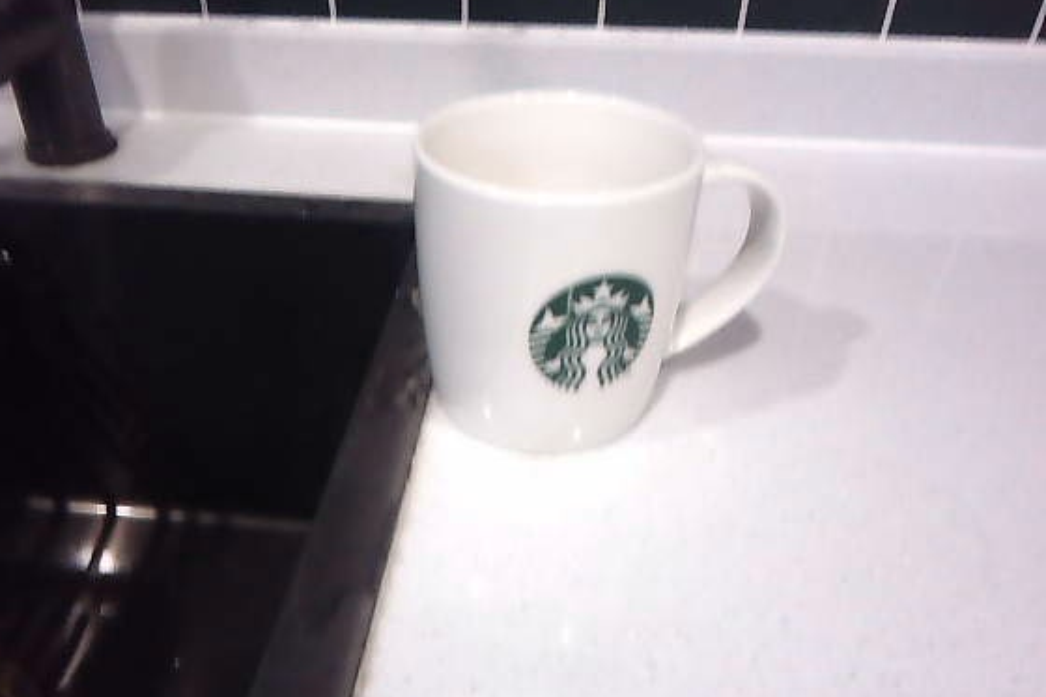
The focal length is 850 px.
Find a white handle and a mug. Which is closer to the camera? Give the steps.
White handle: at (699, 316), depth ≈ 30.3 cm
Mug: at (529, 217), depth ≈ 22.4 cm
Depths: 22.4 < 30.3
Closer: mug
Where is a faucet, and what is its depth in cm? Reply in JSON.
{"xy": [10, 27], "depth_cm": 40.9}
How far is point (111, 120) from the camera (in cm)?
52.5
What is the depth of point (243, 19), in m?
0.51
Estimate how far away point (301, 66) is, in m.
0.51
